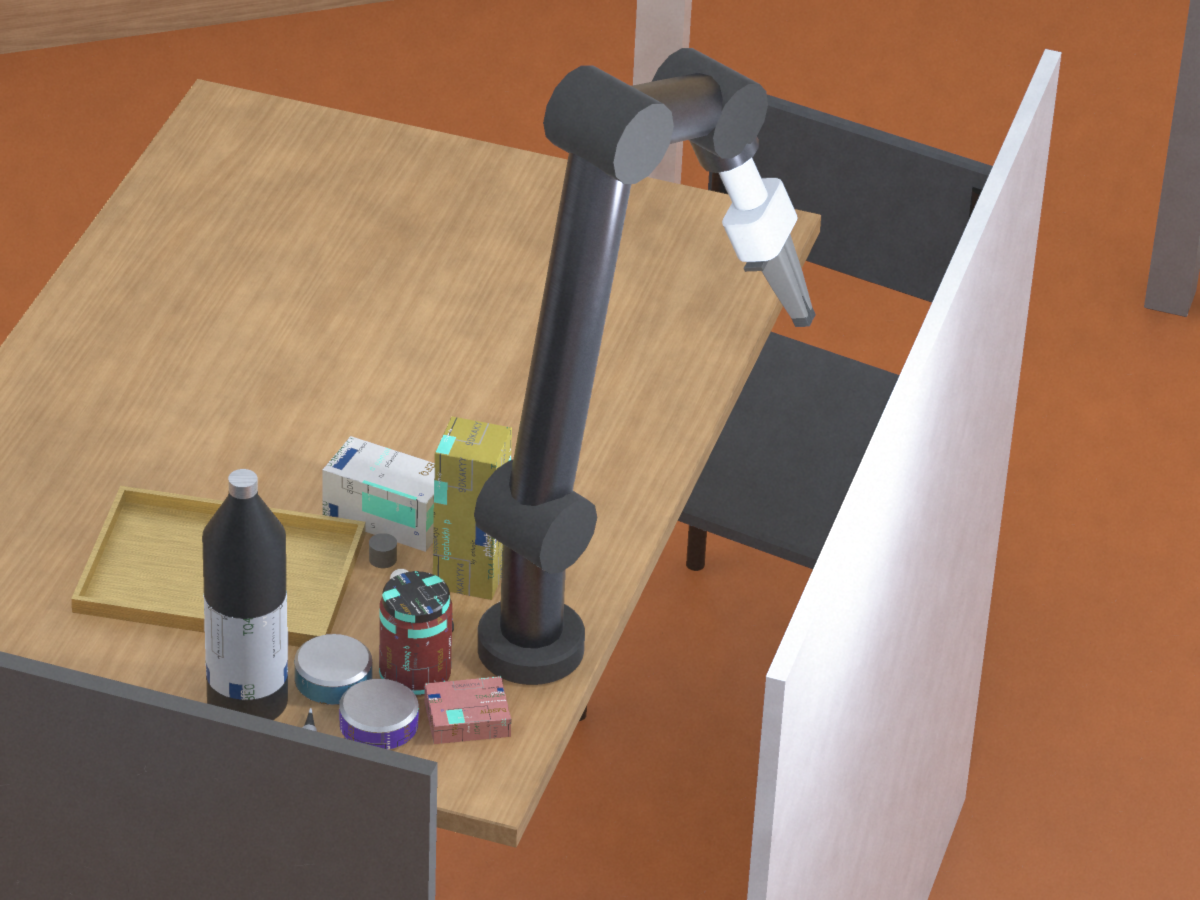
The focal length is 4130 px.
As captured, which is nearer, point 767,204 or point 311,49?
point 767,204

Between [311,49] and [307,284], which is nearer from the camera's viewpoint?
[307,284]

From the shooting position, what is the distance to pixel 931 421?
4645 mm

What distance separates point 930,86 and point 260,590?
308.1cm

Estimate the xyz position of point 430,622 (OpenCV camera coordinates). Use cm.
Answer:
(-18.2, 18.6, 444.0)

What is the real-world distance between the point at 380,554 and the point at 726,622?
1.464m

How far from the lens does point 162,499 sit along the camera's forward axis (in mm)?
4724

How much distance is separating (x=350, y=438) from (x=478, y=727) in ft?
1.493

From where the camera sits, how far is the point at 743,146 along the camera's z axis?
4510 millimetres

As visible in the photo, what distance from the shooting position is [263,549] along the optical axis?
431.1 centimetres

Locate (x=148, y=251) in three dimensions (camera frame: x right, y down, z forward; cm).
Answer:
(-56.0, -24.6, 512.0)

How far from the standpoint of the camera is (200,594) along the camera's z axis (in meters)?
4.615

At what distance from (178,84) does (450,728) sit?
112.84 inches

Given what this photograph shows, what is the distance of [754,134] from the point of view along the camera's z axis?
451.6cm

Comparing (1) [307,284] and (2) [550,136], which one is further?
(1) [307,284]

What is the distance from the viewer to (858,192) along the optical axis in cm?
560.4

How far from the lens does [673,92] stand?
14.171 ft
